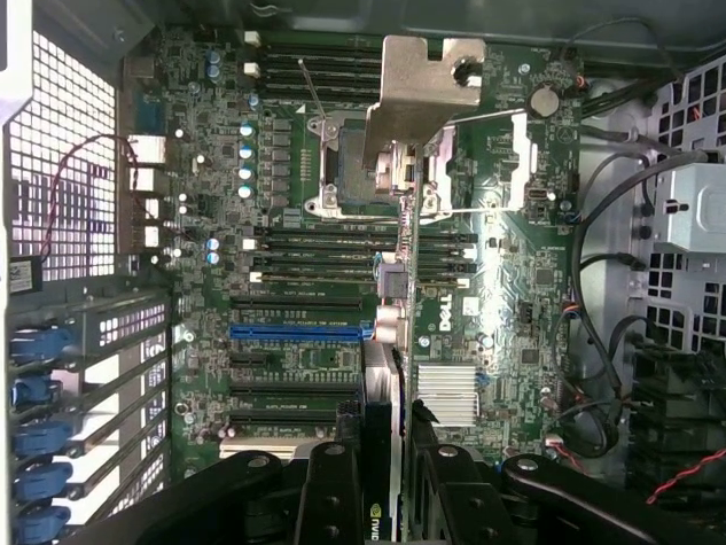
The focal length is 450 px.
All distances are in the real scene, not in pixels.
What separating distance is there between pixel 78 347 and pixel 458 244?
23.4cm

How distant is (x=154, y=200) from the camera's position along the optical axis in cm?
29.4

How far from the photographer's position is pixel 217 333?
31.5 centimetres

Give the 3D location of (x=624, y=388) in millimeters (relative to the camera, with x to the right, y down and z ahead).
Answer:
(189, 84, 322)

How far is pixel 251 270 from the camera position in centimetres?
30.0

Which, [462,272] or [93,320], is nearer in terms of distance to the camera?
[93,320]

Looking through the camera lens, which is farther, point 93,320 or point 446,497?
point 93,320

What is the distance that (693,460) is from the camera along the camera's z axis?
260mm

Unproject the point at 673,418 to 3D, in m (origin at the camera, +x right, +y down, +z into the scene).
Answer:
(0.181, 0.085, 0.260)

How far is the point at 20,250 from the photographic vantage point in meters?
0.191

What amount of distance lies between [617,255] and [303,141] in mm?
247

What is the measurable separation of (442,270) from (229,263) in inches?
5.82

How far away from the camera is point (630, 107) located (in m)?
0.340

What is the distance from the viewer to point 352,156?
1.021 feet

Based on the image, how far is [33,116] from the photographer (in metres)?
0.196

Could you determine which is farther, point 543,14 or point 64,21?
point 543,14

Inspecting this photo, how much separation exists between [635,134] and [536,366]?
189mm
